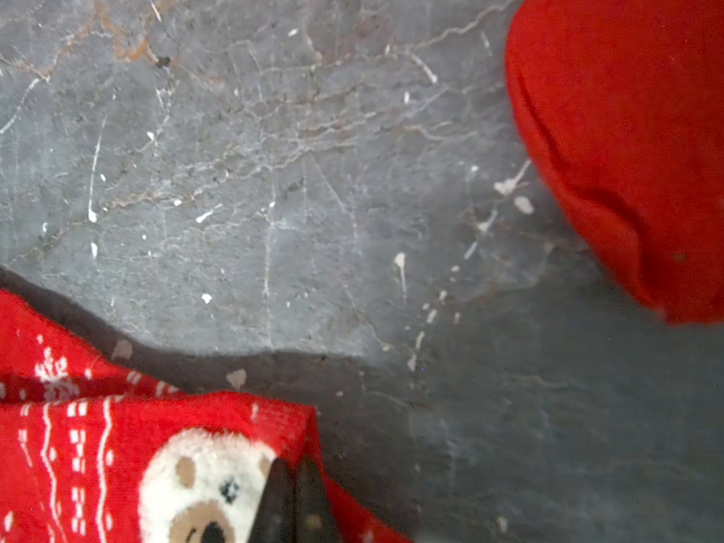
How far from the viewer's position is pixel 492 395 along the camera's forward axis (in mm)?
103

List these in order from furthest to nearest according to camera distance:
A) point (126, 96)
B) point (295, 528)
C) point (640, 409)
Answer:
point (126, 96), point (640, 409), point (295, 528)

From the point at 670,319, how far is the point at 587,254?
0.019 metres

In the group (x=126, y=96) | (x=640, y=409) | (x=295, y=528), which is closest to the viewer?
(x=295, y=528)

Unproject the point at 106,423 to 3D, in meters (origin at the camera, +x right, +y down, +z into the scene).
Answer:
(-0.088, 0.049, 0.114)

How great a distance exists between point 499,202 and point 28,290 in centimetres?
18.4

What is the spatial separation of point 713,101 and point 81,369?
0.627 feet

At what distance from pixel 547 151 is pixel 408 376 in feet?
0.203

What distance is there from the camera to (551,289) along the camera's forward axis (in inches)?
3.88

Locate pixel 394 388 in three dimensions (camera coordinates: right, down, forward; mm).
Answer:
(8, 31, 108)

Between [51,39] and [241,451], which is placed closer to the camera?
[241,451]

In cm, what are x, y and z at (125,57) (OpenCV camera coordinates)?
(-8.6, -7.3, 12.0)

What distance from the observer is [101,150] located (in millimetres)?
125

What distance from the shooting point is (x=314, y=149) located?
108 mm

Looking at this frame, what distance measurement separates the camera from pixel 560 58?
3.54 inches

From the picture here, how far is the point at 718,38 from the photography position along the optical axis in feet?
0.277

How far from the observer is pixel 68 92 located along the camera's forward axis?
127 millimetres

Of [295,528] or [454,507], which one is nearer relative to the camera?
[295,528]

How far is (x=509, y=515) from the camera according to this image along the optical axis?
0.342 feet

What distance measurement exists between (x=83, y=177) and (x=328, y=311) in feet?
0.361

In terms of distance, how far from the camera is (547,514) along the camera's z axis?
10.2cm

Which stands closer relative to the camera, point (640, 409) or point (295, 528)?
point (295, 528)
